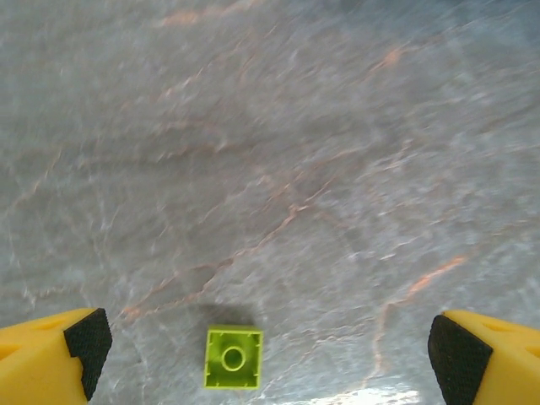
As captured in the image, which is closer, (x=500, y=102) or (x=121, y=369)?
(x=121, y=369)

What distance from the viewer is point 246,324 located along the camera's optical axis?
0.703 ft

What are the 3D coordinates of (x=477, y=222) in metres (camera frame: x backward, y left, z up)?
(-0.255, -0.164, -0.015)

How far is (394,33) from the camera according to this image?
27.2 centimetres

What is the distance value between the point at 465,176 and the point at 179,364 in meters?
0.250

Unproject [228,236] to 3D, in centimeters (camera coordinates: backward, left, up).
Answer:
(-22.2, 2.5, -2.2)

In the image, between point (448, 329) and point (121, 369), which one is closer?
point (448, 329)

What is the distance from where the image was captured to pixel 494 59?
0.285 metres

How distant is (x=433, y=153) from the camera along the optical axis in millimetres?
259

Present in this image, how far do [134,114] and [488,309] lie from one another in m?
0.291

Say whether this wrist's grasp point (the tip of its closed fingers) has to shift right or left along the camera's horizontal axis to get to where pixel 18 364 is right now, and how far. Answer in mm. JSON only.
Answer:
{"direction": "left", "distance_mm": 47}

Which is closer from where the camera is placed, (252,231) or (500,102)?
(252,231)

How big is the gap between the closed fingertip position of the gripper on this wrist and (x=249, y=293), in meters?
0.127

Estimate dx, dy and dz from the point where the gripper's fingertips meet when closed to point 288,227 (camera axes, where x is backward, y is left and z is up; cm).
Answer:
(-13.6, -1.4, 1.8)

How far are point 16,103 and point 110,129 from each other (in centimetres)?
6.1

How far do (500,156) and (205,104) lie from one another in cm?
24.0

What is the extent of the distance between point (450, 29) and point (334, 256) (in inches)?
8.77

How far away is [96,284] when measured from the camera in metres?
0.204

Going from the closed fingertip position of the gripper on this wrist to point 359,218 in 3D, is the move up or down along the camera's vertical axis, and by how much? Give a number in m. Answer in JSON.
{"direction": "up", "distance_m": 0.023}

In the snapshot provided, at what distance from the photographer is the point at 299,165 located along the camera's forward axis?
239 mm

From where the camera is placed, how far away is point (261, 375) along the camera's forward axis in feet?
0.691

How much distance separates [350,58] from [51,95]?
0.715 feet

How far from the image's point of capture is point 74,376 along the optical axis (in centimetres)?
7.8

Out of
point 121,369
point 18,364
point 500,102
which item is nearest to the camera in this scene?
point 18,364

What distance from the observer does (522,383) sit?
63 mm

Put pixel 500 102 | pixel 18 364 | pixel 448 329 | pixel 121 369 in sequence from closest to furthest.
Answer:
pixel 18 364 < pixel 448 329 < pixel 121 369 < pixel 500 102

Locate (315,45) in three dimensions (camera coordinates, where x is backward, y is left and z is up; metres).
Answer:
(-0.258, -0.038, 0.124)
